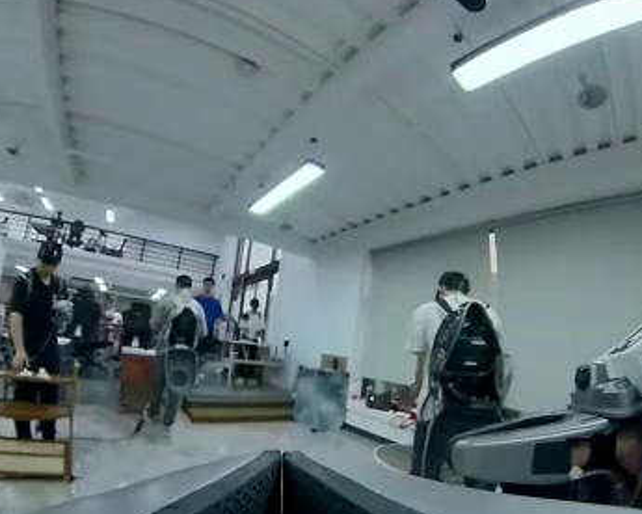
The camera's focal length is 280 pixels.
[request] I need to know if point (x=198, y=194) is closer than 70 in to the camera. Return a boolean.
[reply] false
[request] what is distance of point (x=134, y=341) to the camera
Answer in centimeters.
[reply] 322.4 cm
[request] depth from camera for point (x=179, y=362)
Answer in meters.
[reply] 2.249 m
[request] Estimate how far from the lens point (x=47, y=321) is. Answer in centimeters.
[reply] 131.3 cm
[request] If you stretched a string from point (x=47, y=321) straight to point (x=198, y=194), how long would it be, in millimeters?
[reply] 2485 mm
